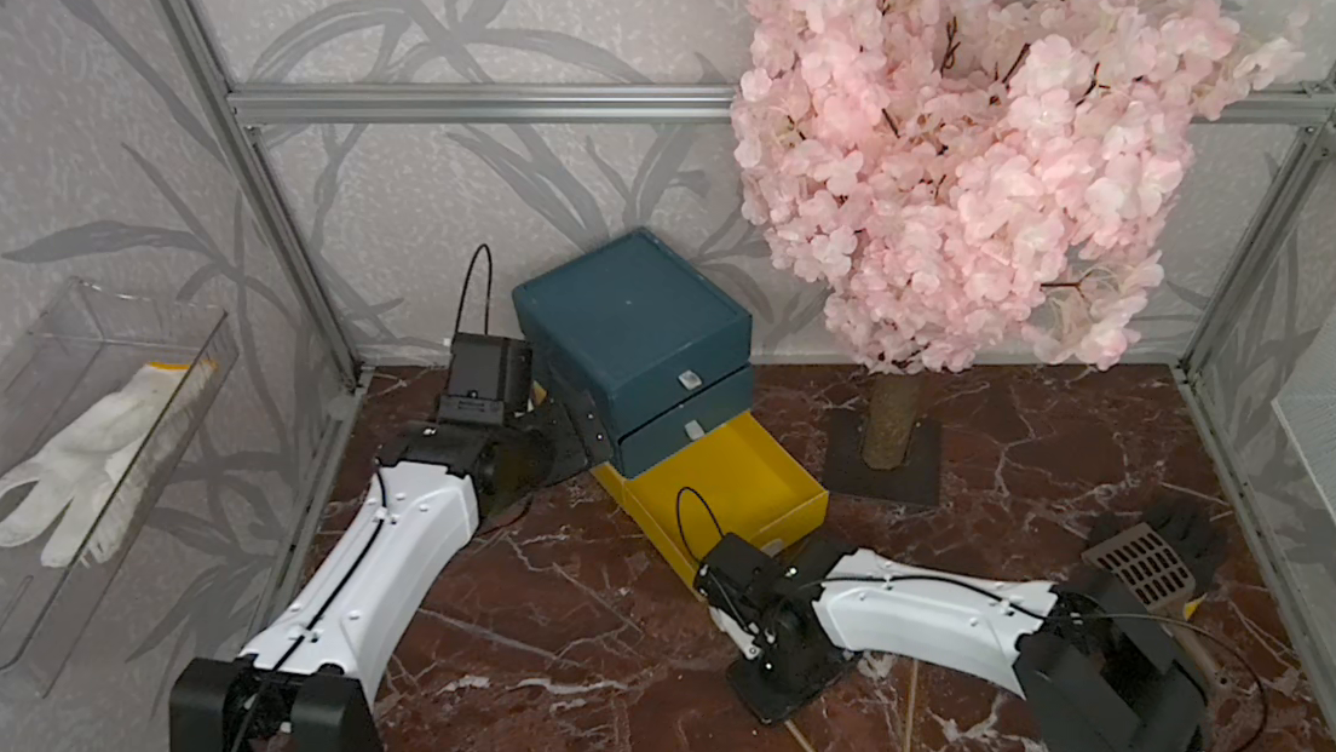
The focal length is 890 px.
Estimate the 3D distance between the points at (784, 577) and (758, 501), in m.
0.404
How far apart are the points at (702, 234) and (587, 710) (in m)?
0.585
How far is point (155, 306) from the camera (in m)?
0.880
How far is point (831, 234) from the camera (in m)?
0.752
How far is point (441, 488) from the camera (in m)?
0.584
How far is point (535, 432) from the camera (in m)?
0.769
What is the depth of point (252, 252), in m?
1.049
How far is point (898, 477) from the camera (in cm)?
110.7
